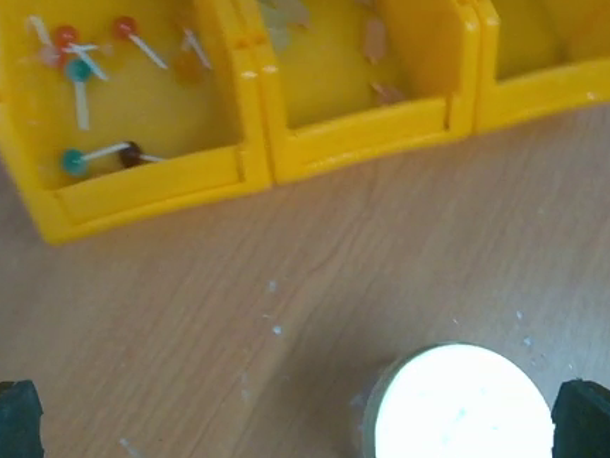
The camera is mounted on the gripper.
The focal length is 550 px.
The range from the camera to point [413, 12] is 33 centimetres.
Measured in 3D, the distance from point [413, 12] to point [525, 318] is 19 centimetres.
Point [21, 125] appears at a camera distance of 25 centimetres.
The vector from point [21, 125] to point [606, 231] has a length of 34 centimetres.
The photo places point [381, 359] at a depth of 31 centimetres.
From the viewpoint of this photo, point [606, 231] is 35 centimetres away.
